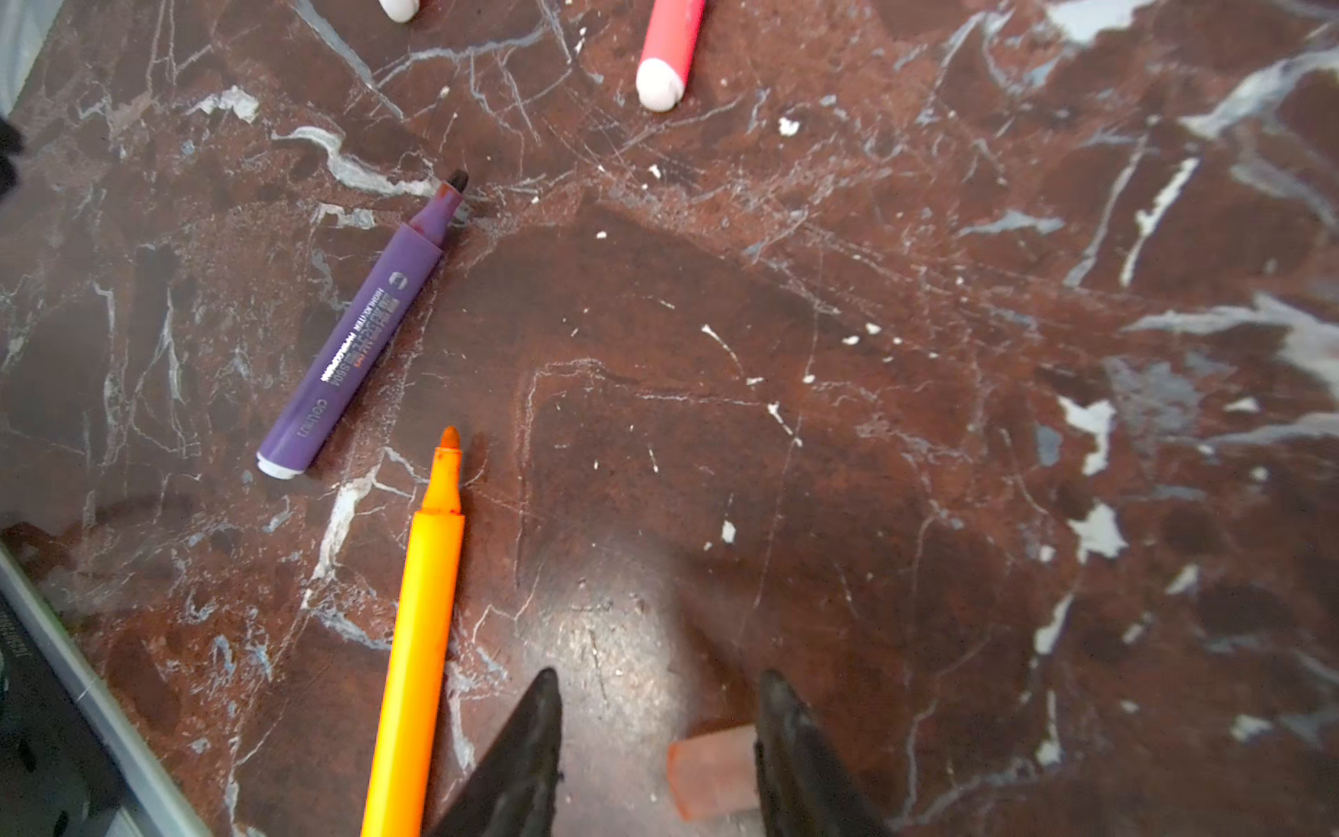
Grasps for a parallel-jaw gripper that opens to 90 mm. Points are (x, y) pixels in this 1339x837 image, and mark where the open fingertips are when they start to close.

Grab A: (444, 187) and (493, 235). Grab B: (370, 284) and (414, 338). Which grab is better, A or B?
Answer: B

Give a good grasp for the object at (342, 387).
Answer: [[377, 249], [448, 311]]

